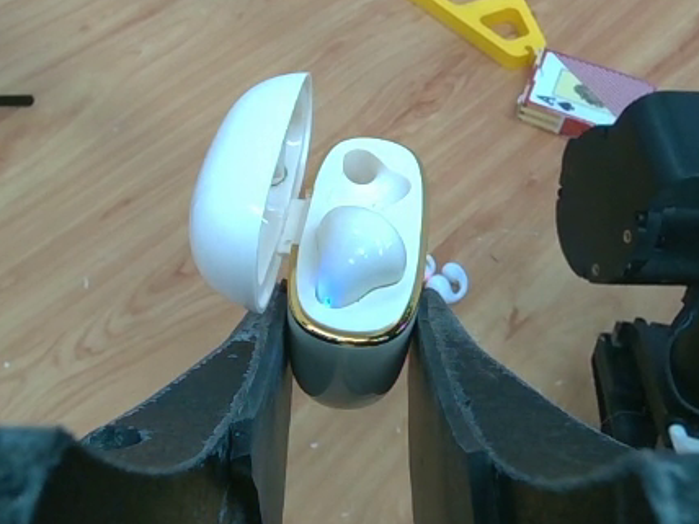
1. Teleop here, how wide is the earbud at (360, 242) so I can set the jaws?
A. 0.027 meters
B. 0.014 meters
B
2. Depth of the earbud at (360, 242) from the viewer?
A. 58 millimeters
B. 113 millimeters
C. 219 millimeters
B
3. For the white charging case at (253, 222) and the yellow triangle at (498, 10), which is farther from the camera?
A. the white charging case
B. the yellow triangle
B
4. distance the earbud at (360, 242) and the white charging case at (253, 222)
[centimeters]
1.8 centimeters
